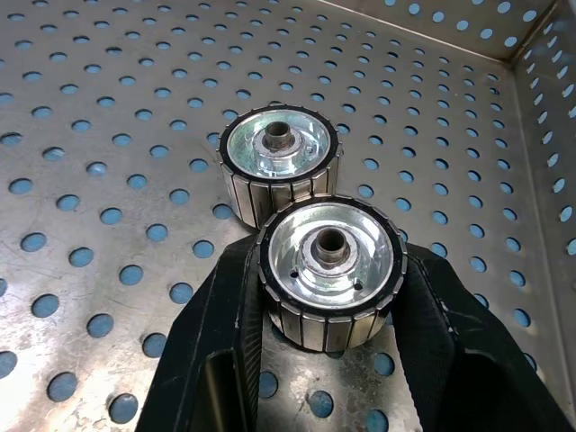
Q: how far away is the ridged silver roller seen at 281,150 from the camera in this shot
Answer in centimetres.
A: Estimated at 10.8 centimetres.
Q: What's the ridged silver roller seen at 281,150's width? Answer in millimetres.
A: Around 38 millimetres across.
